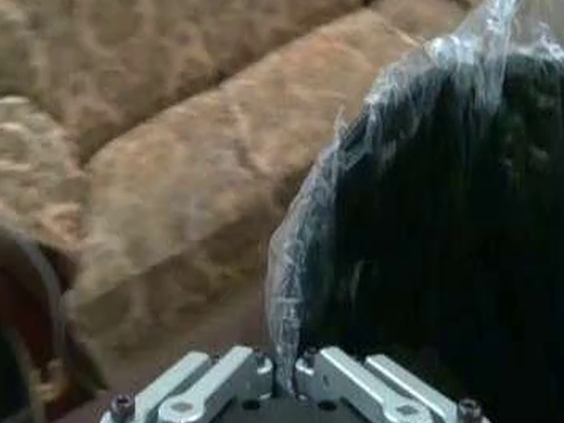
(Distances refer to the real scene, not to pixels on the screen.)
1. What's the length of the vector from point (102,244) to point (24,113)?
0.52 meters
2. What's the length of the vector from point (92,77) to point (91,53)?
0.06 meters
3. What's the length of the vector from point (81,38) to point (145,288)?
0.72 meters
4. Estimate depth: point (91,53).
1.64 meters
